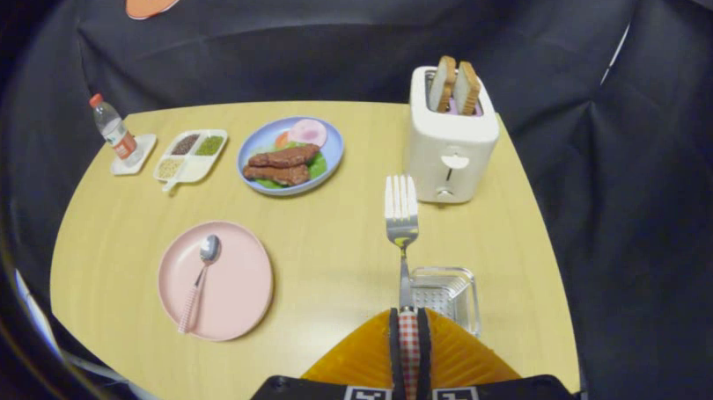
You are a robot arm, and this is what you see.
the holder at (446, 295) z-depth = 347 mm.
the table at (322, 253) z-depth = 417 mm.
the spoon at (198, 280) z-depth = 378 mm.
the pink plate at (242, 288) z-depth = 375 mm.
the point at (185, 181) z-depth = 497 mm.
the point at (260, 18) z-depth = 548 mm.
